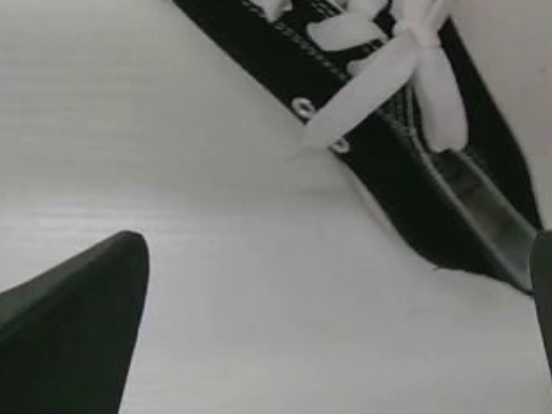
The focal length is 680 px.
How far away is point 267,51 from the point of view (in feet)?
0.778

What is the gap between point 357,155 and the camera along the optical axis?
0.262 metres

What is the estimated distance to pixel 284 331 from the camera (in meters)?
0.301

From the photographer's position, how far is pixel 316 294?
11.72 inches

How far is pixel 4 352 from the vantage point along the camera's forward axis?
97mm

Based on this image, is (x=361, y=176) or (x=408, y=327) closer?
(x=361, y=176)

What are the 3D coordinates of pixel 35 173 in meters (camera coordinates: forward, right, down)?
(0.273, -0.092, -0.013)

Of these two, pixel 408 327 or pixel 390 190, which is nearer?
pixel 390 190

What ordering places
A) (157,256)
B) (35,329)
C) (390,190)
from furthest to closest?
(157,256), (390,190), (35,329)

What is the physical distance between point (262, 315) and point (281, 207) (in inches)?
1.91

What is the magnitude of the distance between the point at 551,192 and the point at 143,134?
0.177 m

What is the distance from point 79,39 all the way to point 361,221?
0.133 m

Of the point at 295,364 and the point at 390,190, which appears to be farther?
the point at 295,364

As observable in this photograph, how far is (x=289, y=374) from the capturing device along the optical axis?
307 millimetres

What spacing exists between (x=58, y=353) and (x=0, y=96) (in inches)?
7.00

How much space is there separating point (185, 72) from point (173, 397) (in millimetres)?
139

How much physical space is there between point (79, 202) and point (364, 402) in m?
0.153

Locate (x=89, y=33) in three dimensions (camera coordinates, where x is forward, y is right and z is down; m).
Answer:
(0.261, -0.069, -0.065)

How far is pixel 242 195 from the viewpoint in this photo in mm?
283

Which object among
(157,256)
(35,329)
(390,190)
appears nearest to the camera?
(35,329)

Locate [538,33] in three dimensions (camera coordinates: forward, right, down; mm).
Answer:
(274, 111, -73)

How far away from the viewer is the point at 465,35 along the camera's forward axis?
272 mm

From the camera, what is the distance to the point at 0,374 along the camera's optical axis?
9.6 cm
